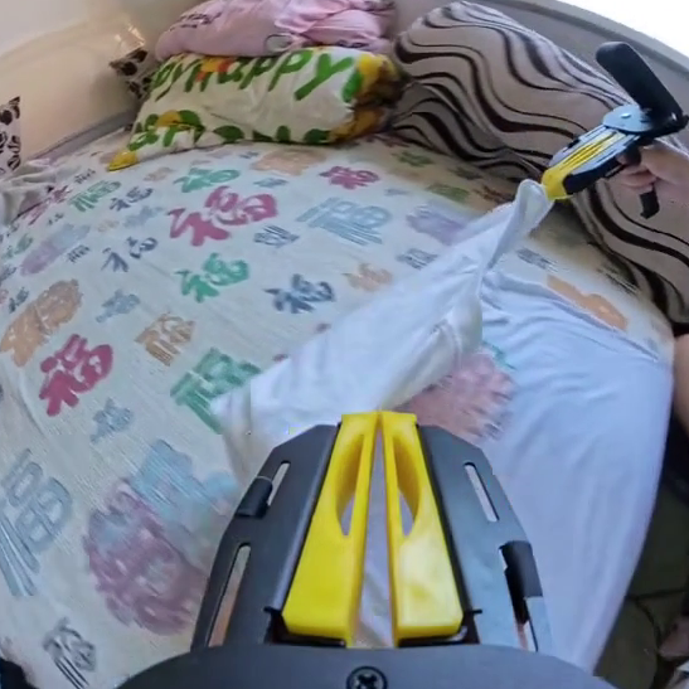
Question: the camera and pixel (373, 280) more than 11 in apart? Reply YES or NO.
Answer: YES

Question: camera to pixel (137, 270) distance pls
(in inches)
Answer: 20.6 in

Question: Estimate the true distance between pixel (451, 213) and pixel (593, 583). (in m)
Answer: 0.649 m

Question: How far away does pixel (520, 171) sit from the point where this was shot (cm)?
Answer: 81.3 cm

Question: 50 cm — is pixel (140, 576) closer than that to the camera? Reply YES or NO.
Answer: YES

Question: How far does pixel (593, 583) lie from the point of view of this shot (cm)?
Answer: 23.8 cm

